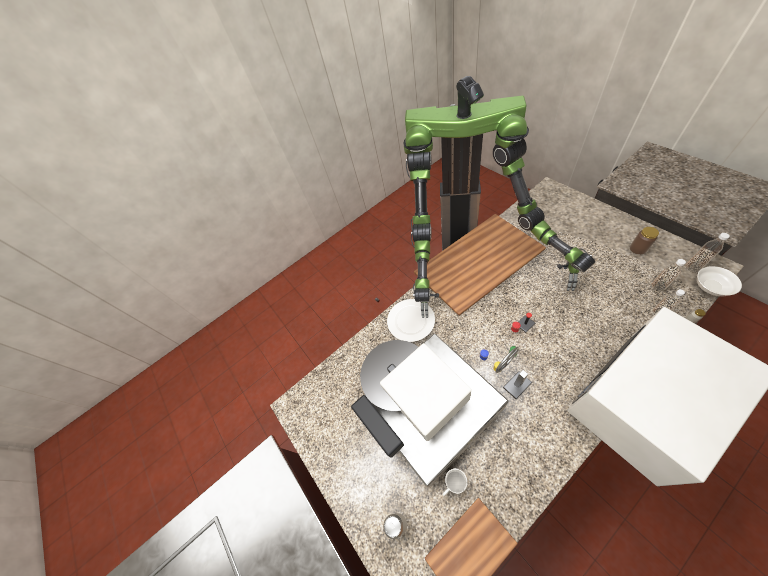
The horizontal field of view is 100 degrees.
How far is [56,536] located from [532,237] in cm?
405.4

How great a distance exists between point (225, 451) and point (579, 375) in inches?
100.51

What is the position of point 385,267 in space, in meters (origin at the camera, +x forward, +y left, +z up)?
(3.280, -0.015, 0.207)

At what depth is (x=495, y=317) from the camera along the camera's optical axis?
6.016ft

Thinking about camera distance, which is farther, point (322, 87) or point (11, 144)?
point (322, 87)

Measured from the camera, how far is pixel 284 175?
285.0 centimetres

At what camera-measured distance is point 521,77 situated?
2.838m

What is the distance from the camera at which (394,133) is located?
11.043 feet

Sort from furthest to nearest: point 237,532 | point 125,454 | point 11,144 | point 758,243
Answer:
point 125,454 > point 758,243 > point 11,144 > point 237,532

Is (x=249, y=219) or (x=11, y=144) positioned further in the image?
(x=249, y=219)

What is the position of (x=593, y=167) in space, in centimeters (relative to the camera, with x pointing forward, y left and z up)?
(284.0, -183.3, 105.4)

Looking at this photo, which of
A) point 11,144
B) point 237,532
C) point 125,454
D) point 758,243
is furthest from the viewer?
point 125,454

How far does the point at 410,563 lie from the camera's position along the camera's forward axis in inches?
51.72

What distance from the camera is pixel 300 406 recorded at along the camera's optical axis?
1.745m

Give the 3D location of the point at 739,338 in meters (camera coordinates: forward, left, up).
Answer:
(2.365, -2.590, -0.368)

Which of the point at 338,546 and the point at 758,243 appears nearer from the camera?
the point at 338,546

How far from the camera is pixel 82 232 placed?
7.077ft

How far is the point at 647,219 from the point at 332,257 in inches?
103.71

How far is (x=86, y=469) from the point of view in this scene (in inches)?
104.92

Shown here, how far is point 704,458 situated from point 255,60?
3.102 metres

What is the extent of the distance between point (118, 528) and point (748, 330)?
4846 mm

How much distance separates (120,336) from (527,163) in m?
4.127

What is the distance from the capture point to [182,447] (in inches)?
103.48
